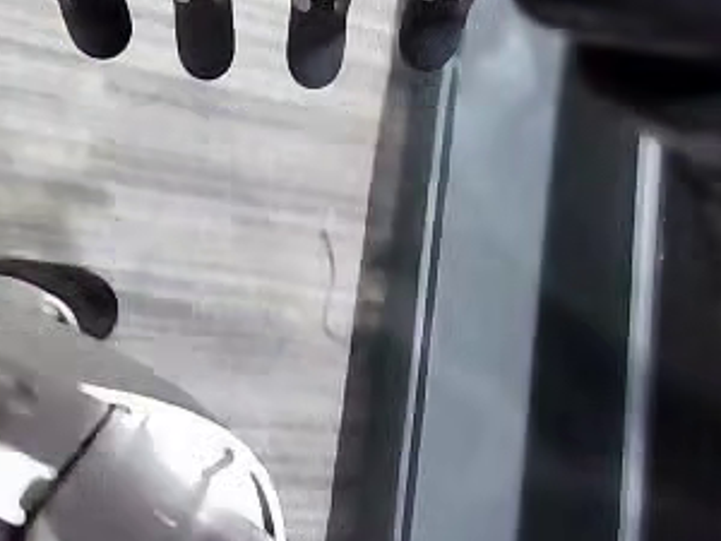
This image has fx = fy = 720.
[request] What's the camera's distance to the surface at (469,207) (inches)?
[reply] approximately 22.4 in
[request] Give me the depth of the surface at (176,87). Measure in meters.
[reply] approximately 0.608 m
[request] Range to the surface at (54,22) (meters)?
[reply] approximately 0.564 m
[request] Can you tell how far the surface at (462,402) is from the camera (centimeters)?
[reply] approximately 56.9 cm
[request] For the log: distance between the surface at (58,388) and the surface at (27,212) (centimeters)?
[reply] approximately 40.7 cm
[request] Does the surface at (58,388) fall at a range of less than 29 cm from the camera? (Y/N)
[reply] Y
